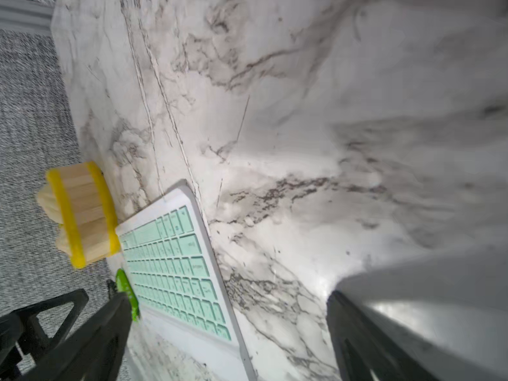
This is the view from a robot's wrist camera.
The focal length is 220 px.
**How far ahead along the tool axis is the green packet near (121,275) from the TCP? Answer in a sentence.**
The fingertips would come level with the green packet near (121,275) after a forward move of 22.3 centimetres.

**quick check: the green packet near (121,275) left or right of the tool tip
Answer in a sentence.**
For alignment with the green packet near (121,275), the direction of travel is left.

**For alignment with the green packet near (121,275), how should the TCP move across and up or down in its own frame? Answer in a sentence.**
The in-plane displacement from the gripper axis to the green packet near (121,275) amounts to 20.2 centimetres to the left and 22.7 centimetres down.

